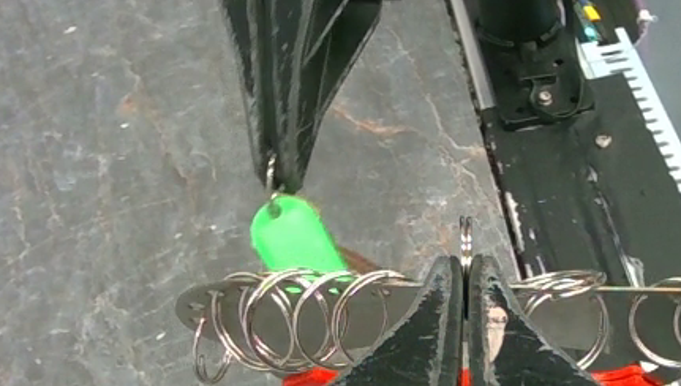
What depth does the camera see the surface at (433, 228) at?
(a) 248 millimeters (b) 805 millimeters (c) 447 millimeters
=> (c)
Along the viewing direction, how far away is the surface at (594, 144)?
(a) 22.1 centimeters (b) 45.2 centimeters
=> (b)
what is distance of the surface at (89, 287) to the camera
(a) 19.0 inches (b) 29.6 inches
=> (a)
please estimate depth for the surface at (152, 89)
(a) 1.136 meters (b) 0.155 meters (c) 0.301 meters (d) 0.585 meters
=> (d)
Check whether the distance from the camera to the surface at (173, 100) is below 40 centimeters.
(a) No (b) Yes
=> (a)
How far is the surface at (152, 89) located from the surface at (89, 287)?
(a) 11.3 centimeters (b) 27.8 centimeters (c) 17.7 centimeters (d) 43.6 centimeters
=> (c)
